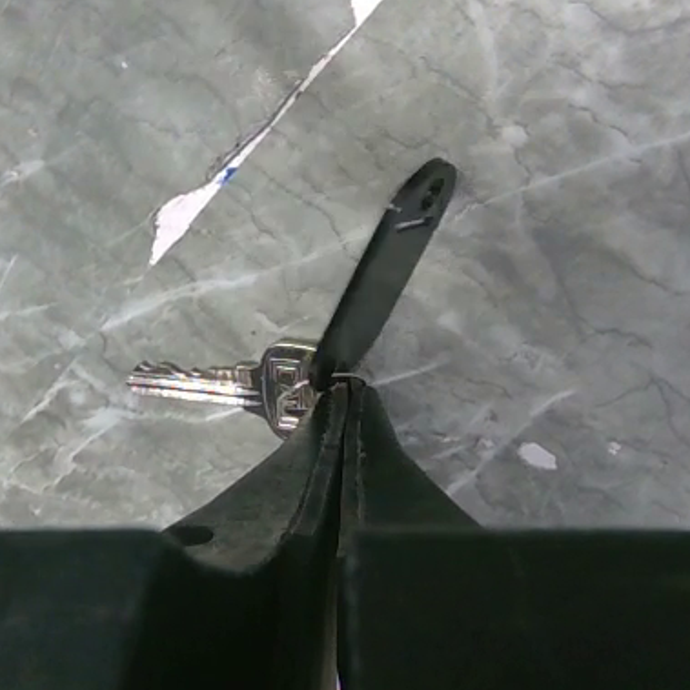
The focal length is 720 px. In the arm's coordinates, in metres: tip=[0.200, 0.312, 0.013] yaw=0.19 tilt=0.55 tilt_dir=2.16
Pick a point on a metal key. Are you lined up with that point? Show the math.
Metal key: pixel (270, 388)
Where the gripper would land: (351, 396)
Offset right in the image ≈ -0.018 m
Offset up in the image ≈ -0.001 m
Image right, in the arm's axes = (cos(yaw), sin(yaw)) = (cos(0.19), sin(0.19)) = (0.982, 0.189)
Image up, in the arm's axes = (-sin(yaw), cos(yaw)) = (-0.189, 0.982)
Move = offset right * image right + offset up * image up = -0.018 * (0.982, 0.189) + (-0.001) * (-0.189, 0.982) = (-0.017, -0.004) m
Goal = tip + move = (0.200, 0.312) + (-0.017, -0.004) = (0.183, 0.308) m
Length of the move = sqrt((-0.017)^2 + (-0.004)^2) = 0.017 m
Lined up (within 0.02 m)? 0.017 < 0.02, so yes
